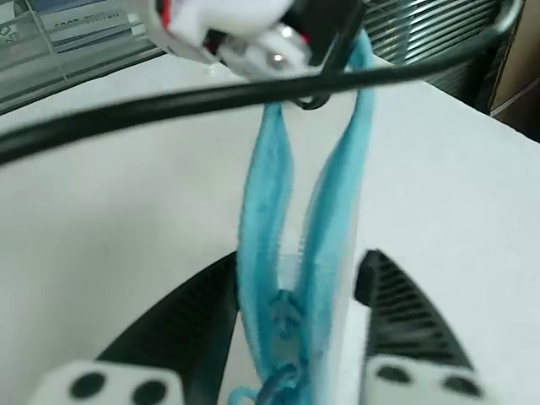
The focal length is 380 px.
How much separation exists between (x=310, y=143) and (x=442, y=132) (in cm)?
14.2

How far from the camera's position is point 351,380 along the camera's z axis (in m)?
0.269

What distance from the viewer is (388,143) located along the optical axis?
40.6 cm

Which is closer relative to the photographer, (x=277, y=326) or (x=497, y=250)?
(x=277, y=326)

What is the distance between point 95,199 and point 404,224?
0.958 ft

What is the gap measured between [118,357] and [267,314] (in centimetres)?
5.3

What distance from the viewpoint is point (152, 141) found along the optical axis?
421 millimetres

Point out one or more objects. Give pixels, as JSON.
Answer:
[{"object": "black cable", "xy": [212, 96]}]

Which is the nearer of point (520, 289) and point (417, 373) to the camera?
point (417, 373)

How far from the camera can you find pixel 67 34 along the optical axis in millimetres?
479

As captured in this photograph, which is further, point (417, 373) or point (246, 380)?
point (246, 380)

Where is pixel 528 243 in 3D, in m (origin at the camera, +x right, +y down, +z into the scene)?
(0.226, 0.040, 0.330)

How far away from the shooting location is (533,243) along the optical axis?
329 millimetres

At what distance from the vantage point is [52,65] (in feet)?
1.602

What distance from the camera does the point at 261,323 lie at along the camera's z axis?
124mm

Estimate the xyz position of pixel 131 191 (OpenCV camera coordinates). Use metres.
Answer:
(-0.132, -0.005, 0.378)

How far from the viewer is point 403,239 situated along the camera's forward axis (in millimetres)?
336

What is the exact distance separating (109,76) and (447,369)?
1.703ft
